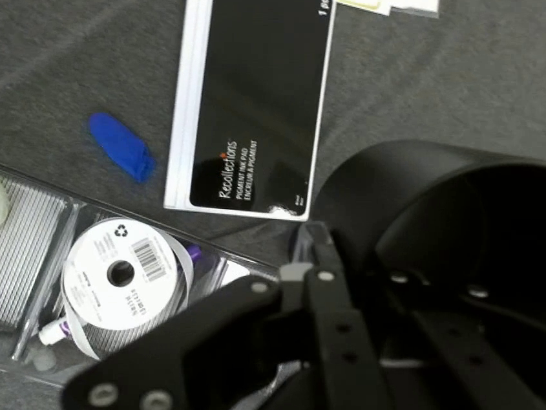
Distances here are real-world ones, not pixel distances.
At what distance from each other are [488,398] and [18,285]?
0.365 m

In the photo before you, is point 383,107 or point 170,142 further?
point 383,107

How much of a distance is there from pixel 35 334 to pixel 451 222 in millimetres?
313

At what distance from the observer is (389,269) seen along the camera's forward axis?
0.134m

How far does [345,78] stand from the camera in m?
0.423

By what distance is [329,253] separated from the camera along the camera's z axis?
0.474 ft

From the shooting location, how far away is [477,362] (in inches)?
3.52

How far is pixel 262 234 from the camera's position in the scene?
40.9 cm

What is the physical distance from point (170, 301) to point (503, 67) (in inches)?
15.29

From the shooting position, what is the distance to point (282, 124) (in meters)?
0.400

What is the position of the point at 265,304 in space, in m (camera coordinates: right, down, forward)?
(-0.002, 0.024, 0.114)

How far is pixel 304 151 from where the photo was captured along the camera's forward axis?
410mm

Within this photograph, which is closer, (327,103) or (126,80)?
(126,80)

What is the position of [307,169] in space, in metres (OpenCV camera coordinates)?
(0.029, -0.031, 0.412)

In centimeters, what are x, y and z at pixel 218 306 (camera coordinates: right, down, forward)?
(-1.3, 2.4, 11.1)

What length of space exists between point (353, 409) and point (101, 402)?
43 millimetres

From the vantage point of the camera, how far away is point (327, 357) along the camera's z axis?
0.288ft

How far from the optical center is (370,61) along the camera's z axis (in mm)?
430

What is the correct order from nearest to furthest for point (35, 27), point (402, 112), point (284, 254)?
point (35, 27)
point (284, 254)
point (402, 112)

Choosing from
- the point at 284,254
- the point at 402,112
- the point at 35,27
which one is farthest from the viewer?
the point at 402,112

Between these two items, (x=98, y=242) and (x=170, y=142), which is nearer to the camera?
(x=98, y=242)

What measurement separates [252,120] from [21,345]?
25.4 centimetres

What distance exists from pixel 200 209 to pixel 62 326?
13.9 centimetres
